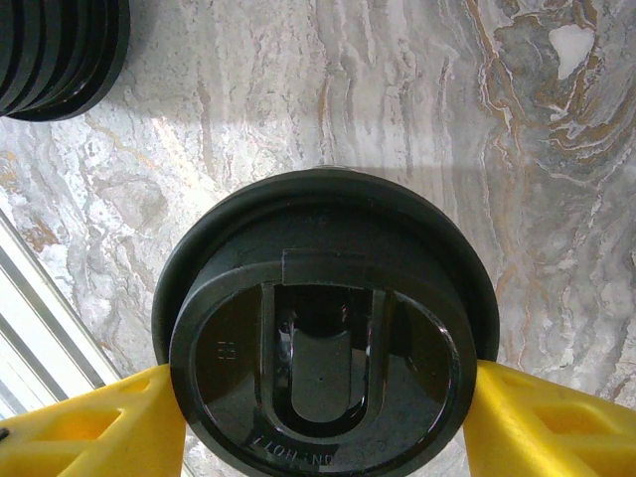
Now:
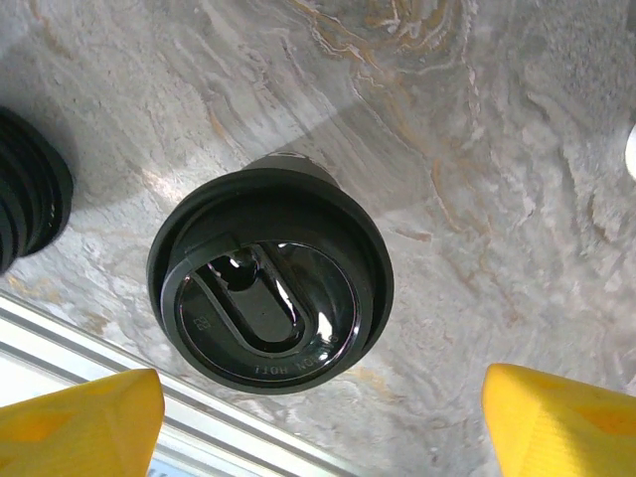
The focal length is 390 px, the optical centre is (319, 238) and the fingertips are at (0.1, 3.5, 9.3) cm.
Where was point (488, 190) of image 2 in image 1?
[541, 322]
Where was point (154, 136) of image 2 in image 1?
[248, 74]
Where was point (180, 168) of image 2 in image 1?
[253, 124]
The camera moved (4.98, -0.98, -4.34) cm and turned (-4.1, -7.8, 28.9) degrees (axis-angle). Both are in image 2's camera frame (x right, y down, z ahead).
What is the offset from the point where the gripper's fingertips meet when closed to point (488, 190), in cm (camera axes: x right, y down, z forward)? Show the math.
In image 1: (541, 322)
Lens distortion: small
Corrected for the turn = (541, 322) rotated by (4.1, 7.8, -28.9) degrees = (623, 159)
Parallax in x = 623 - 488 = 135 px
Pixels from centre = 623 - 319 = 304 px
Depth = (focal length × move right - pixels from centre × move ahead) / parallax = (390 × 4.98 - 304 × (-4.34)) / 135 = (1942.2 - (-1319.36)) / 135 = 3261.56 / 135 = 24.2 cm
Right of the camera = (x - centre x) × depth / focal length = (488 - 319) × 24.2 / 390 = 10.5 cm
Down from the camera = (y - centre y) × depth / focal length = (190 - 238) × 24.2 / 390 = -3.0 cm
Offset = (right, down, depth) - fingertips = (10.5, -3.0, 24.2) - (0.1, 3.5, 9.3) = (10.4, -6.5, 14.9) cm
If I closed now, would that point be between the fingertips? no
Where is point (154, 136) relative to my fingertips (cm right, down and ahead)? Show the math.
In image 1: (248, 74)
Lens distortion: small
Corrected for the turn = (248, 74) rotated by (4.1, 7.8, -28.9) degrees = (222, 89)
Parallax in x = 222 - 154 = 68 px
Pixels from centre = 222 - 319 = -97 px
Depth = (focal length × move right - pixels from centre × move ahead) / parallax = (390 × 4.98 - (-97) × (-4.34)) / 68 = (1942.2 - 420.98) / 68 = 1521.22 / 68 = 22.4 cm
Right of the camera = (x - centre x) × depth / focal length = (154 - 319) × 22.4 / 390 = -9.5 cm
Down from the camera = (y - centre y) × depth / focal length = (136 - 238) × 22.4 / 390 = -5.9 cm
Offset = (right, down, depth) - fingertips = (-9.5, -5.9, 22.4) - (0.1, 3.5, 9.3) = (-9.6, -9.4, 13.1) cm
If I closed now, would that point be between the fingertips? no
